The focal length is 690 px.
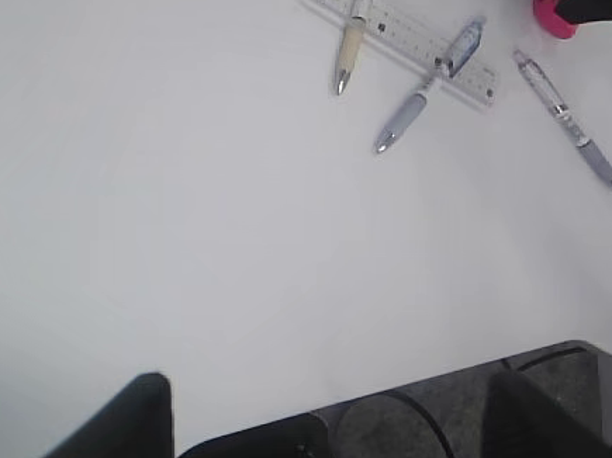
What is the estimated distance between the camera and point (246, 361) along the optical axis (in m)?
0.417

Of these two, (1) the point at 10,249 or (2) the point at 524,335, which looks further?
(2) the point at 524,335

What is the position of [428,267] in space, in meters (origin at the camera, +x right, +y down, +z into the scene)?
(0.087, 0.028, 0.493)

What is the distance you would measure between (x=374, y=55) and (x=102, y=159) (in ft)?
0.689

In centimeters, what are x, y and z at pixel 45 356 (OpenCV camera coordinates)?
(-13.5, 6.6, 36.3)

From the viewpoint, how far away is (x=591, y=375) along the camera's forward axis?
5.694ft

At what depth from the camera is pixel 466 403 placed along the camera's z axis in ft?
5.172

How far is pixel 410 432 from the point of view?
1.488 m

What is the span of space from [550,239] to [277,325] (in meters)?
0.253

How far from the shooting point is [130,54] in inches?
15.99

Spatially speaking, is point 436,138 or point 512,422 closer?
point 512,422

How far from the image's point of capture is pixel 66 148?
38.2cm

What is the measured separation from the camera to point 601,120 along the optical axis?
60.2 cm

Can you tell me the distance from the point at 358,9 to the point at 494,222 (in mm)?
188

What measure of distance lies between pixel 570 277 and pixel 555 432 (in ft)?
1.647

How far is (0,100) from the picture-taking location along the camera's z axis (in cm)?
36.9

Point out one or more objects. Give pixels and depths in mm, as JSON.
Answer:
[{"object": "ruler", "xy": [408, 38], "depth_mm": 507}, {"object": "sharpener", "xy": [550, 6], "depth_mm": 563}]
